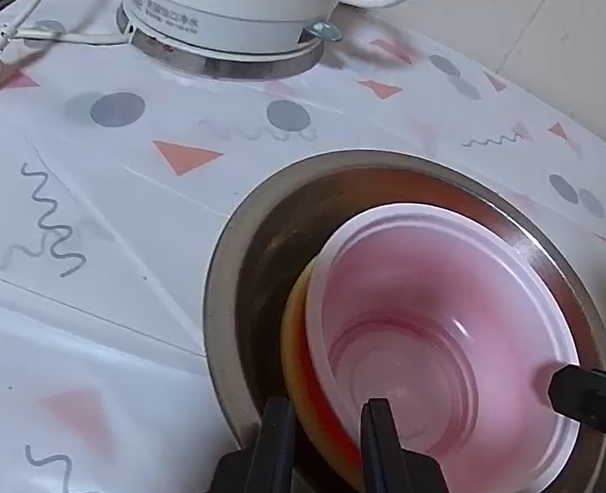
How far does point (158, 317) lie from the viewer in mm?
193

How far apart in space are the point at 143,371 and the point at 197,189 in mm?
97

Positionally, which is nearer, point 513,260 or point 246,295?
point 246,295

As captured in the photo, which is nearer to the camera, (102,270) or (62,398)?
(62,398)

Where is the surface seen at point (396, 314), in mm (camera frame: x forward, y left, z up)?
(206, -40, -29)

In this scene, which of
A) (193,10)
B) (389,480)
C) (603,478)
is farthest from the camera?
(193,10)

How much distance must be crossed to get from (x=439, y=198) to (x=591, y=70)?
0.347 meters

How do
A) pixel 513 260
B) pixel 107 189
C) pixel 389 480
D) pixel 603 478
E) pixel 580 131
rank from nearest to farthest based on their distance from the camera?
pixel 389 480 < pixel 603 478 < pixel 513 260 < pixel 107 189 < pixel 580 131

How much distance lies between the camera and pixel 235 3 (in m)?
0.261

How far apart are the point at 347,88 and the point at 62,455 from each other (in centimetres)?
28.4

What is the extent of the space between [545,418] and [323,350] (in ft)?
0.318

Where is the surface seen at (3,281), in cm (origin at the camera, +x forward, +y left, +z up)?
(17.9, 12.6, -1.3)

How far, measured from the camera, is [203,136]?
0.261 metres

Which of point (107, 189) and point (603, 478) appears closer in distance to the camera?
point (603, 478)

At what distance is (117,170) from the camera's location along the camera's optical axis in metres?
0.230

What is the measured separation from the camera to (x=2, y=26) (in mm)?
276

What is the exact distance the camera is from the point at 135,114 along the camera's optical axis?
0.257m

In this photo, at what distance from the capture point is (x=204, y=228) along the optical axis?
0.225 m

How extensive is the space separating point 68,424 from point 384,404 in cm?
11.6

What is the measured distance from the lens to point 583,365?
18.8 cm

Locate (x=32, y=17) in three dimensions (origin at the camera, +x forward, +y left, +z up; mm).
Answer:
(285, 193, 166)

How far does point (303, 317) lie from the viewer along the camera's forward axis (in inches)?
5.96

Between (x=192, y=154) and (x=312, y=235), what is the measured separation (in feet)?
0.322
